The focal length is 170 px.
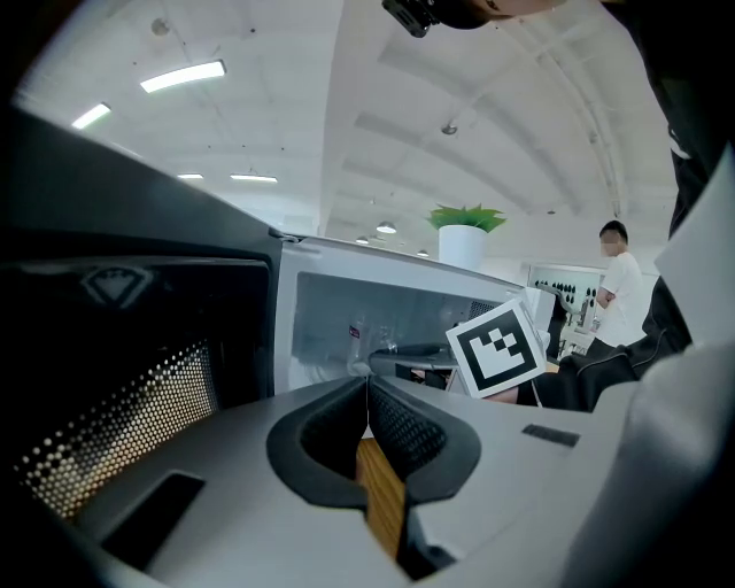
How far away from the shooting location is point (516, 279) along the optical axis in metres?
5.27

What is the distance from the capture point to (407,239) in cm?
732.7

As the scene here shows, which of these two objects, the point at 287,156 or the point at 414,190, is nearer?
the point at 287,156

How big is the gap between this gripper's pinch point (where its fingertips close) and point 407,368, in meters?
0.08

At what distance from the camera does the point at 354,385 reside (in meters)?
0.09

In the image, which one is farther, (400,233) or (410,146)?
(400,233)

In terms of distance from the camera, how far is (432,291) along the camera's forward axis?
7.23 inches

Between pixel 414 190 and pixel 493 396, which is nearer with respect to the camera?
pixel 493 396

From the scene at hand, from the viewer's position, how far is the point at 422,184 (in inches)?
168.89

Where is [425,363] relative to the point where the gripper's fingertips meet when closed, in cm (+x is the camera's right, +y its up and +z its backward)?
(5.2, -2.0, -5.5)

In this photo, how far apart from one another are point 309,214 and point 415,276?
591.3 centimetres

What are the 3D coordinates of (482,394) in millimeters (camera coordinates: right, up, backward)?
(95, -85, -115)

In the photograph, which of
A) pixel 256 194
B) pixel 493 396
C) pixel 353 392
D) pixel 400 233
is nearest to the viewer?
pixel 353 392

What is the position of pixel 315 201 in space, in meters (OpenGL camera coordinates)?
(-1.615, 2.817, -4.958)

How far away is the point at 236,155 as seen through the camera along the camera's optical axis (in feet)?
10.98

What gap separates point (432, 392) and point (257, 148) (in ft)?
18.58

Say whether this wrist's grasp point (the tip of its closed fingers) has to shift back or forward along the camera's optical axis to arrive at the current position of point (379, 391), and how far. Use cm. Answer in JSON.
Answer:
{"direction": "back", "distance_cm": 2.1}

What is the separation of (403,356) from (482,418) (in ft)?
0.49

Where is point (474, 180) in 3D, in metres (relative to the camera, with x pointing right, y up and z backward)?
(2.773, 2.855, -3.605)

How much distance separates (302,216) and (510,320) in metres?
6.04

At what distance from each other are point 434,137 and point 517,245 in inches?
189.40

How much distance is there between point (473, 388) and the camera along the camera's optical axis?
119 mm

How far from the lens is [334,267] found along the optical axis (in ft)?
0.50

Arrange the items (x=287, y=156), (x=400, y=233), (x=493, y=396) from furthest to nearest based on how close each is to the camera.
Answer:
(x=400, y=233) > (x=287, y=156) > (x=493, y=396)

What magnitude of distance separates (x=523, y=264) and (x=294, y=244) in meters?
7.71

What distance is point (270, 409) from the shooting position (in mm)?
60

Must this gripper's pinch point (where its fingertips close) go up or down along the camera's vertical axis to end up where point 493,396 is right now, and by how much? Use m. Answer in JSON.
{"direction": "down", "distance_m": 0.033}
